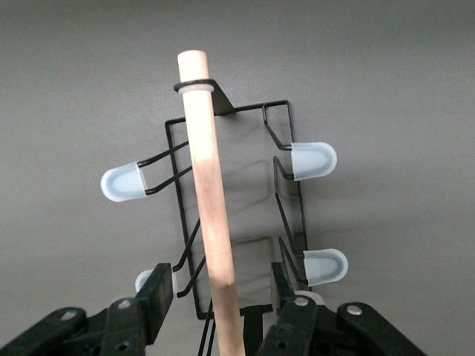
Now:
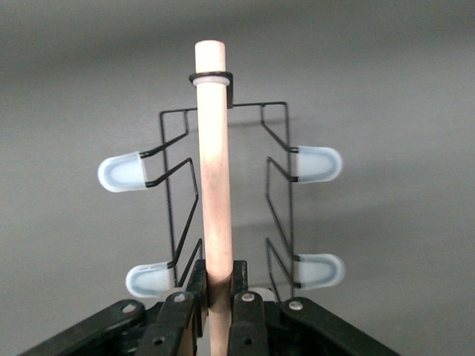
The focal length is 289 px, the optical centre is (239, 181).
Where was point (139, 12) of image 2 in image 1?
out of view
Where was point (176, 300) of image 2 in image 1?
on the gripper
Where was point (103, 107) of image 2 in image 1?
[144, 67]
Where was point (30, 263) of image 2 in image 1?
[33, 258]
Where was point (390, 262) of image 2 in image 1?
out of view
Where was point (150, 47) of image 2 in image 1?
out of view
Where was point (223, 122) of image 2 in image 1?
moved
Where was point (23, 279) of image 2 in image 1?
[23, 277]
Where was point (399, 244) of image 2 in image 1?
out of view
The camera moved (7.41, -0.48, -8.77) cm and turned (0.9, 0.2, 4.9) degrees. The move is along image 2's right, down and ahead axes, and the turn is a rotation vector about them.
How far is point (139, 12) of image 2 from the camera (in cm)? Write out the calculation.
Same point in image 1: out of view, so can't triangulate
Depth ≈ 37.4 cm
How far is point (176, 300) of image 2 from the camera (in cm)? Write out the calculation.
Same point in image 1: it moves with the camera, so can't triangulate
Depth ≈ 11.8 cm
